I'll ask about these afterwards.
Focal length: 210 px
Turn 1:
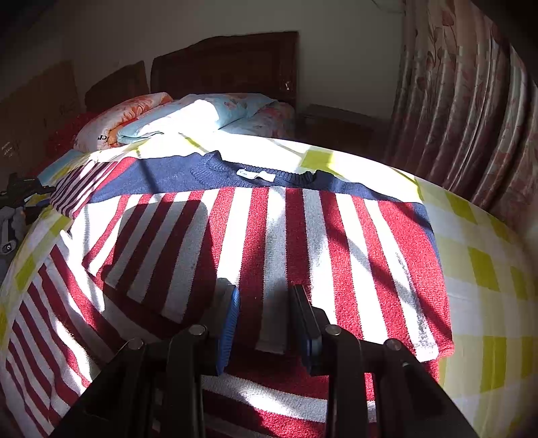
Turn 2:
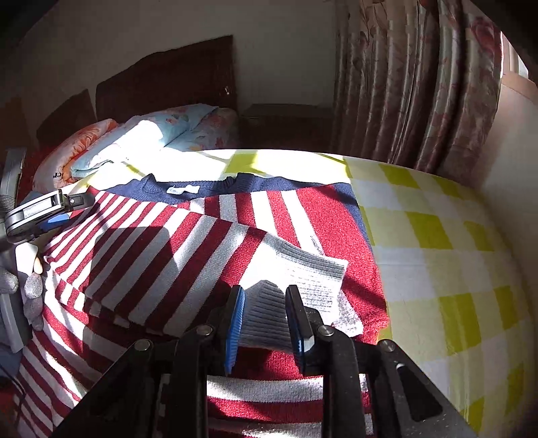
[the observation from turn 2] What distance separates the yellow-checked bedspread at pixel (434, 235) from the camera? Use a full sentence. The camera sees the yellow-checked bedspread at pixel (434, 235) at a depth of 18 cm.
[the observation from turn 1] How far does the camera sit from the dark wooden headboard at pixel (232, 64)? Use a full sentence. From the look of it, the dark wooden headboard at pixel (232, 64) is 120 cm from the camera.
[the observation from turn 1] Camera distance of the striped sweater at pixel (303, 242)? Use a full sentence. Along the camera's viewing axis, the striped sweater at pixel (303, 242) is 15 cm out.
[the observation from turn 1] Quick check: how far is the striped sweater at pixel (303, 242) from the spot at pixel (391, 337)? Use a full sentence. The striped sweater at pixel (303, 242) and the spot at pixel (391, 337) sit about 9 cm from each other.
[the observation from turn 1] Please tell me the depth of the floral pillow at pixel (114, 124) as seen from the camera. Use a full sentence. Measured from the camera, the floral pillow at pixel (114, 124) is 81 cm away.
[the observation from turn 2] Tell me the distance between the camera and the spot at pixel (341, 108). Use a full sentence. From where the picture was taken, the spot at pixel (341, 108) is about 103 cm away.
